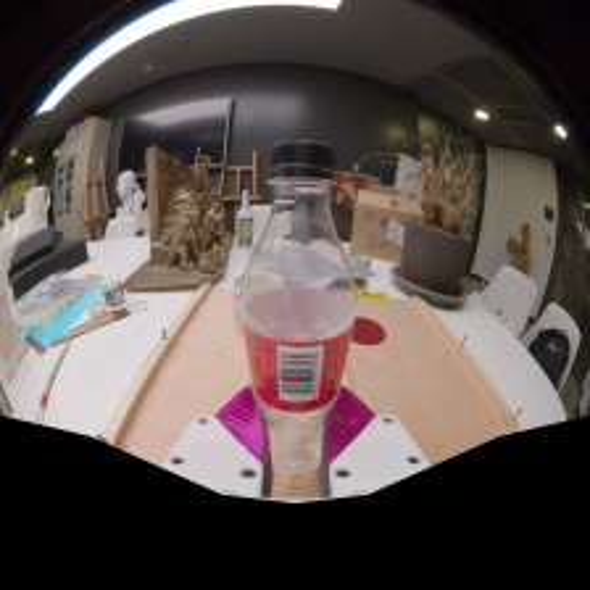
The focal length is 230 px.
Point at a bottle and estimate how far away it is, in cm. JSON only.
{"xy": [298, 301], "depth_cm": 7.9}
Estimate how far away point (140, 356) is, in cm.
30.5
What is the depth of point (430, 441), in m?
0.205
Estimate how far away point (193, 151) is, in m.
1.925
